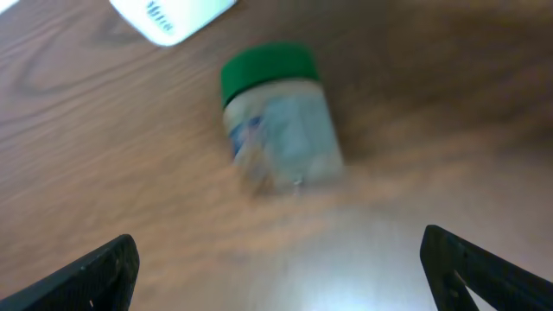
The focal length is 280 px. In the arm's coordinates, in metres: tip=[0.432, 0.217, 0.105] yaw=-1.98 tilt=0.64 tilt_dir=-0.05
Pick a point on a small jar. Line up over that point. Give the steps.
Small jar: pixel (281, 130)
Spot straight below the gripper: (314, 227)
Error right in the image ≈ -0.009 m
Error up in the image ≈ 0.057 m
Image right, in the arm's axes = (cos(yaw), sin(yaw)) = (cos(-1.98), sin(-1.98)) = (-0.398, -0.917)
Image up, in the arm's axes = (-sin(yaw), cos(yaw)) = (0.917, -0.398)
Move = error right × image right + error up × image up = -0.009 × (-0.398, -0.917) + 0.057 × (0.917, -0.398) = (0.056, -0.014) m
Target = tip + move = (0.432, 0.217) + (0.056, -0.014) = (0.488, 0.203) m
Length of the move = √(0.056² + (-0.014)²) = 0.058 m
Lined up before the move (within 0.02 m)? 0.058 ≥ 0.02, so no
